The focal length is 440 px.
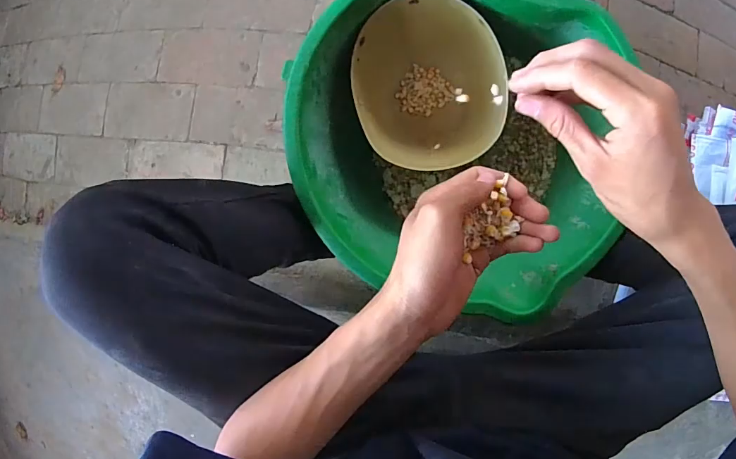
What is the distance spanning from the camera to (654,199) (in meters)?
0.197

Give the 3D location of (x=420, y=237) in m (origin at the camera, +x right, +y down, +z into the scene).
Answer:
(0.033, 0.005, 0.278)

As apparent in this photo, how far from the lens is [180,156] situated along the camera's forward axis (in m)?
0.697

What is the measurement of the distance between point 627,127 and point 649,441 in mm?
813

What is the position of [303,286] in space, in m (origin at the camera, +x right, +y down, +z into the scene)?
(-0.105, 0.092, 0.692)

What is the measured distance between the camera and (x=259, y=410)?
322mm

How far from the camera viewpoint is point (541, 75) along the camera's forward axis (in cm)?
21.0

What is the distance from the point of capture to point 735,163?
0.406 metres

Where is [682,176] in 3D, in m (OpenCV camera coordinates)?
(0.168, -0.032, 0.188)

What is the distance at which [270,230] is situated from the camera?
495 millimetres

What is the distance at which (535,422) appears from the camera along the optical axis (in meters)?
0.348

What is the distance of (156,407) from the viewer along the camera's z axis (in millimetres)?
725

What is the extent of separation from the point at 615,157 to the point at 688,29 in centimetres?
70.1

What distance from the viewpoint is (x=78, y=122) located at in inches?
27.44

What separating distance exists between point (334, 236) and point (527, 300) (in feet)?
0.828

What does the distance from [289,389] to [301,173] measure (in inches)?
10.68
